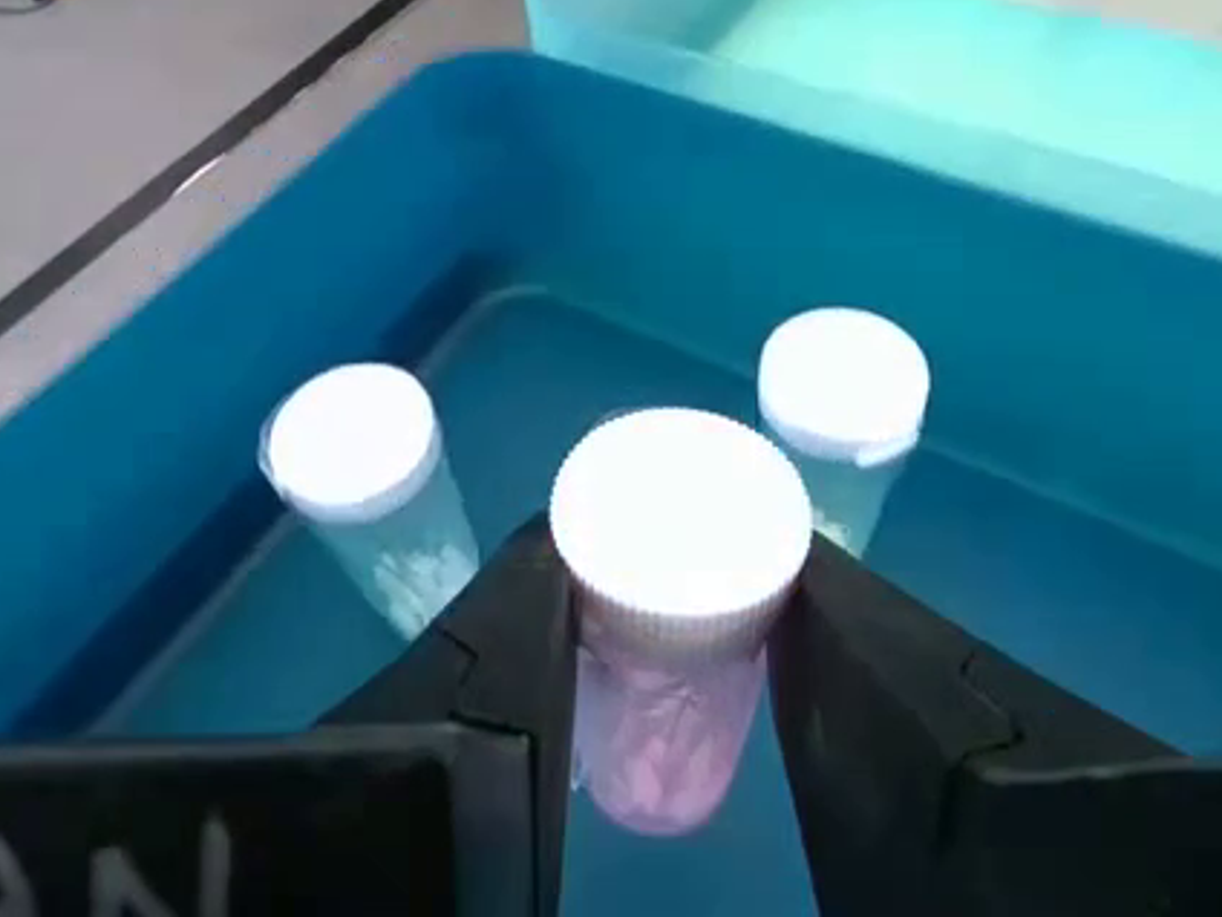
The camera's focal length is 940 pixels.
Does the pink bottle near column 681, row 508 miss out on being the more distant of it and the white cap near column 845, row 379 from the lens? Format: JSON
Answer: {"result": "yes"}
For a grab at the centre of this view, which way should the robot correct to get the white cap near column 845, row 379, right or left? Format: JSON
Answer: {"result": "right"}
